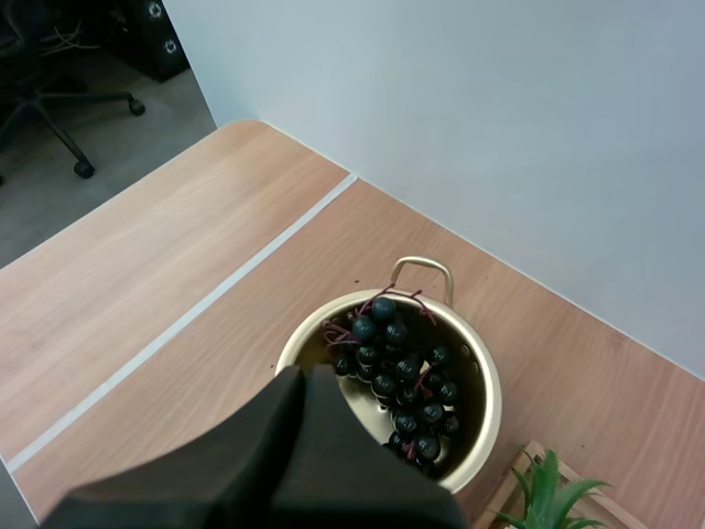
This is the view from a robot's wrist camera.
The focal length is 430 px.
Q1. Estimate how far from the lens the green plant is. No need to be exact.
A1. About 27 cm.

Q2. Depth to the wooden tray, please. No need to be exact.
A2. Looks like 31 cm.

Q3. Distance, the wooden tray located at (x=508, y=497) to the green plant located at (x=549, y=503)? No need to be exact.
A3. Estimated: 4 cm.

